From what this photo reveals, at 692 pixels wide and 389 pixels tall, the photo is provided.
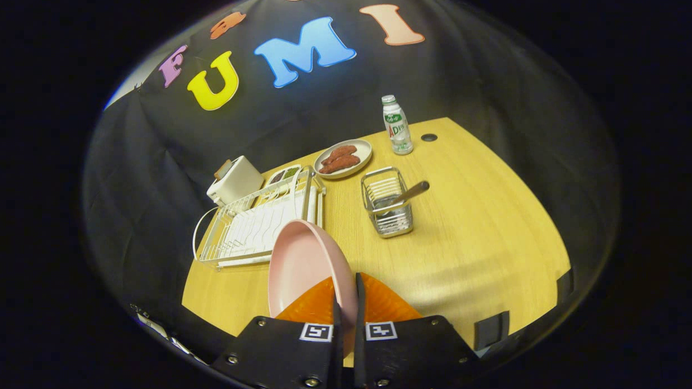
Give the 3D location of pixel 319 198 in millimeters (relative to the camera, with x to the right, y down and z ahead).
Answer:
(-69, 11, 480)

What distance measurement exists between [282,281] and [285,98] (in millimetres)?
708

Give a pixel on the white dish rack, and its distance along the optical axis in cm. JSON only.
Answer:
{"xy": [251, 229], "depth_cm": 51.0}

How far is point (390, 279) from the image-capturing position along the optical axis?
256mm

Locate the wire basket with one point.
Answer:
(386, 202)

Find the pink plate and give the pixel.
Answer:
(301,262)

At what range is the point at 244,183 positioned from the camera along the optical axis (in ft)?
2.06

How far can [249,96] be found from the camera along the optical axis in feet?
1.89

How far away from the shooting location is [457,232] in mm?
268

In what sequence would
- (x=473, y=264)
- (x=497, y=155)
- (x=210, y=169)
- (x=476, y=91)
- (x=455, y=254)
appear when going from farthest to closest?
(x=210, y=169)
(x=497, y=155)
(x=476, y=91)
(x=455, y=254)
(x=473, y=264)

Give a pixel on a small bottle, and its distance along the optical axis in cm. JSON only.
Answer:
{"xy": [396, 126], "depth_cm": 43.6}

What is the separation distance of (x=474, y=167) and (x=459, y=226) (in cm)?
19.9

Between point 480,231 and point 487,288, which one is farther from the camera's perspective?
point 480,231

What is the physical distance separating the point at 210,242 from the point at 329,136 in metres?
0.64

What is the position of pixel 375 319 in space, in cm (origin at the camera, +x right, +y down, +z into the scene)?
(1.5, 7.4, 7.3)

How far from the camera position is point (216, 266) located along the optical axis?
449 millimetres

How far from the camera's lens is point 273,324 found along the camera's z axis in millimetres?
59

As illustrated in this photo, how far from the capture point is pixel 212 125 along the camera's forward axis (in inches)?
25.35

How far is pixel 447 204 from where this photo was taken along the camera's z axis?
0.32 metres

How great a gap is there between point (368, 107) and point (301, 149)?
0.36 metres

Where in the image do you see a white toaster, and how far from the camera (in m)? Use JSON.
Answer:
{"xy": [234, 181], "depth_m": 0.577}

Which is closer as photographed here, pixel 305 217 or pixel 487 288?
pixel 487 288
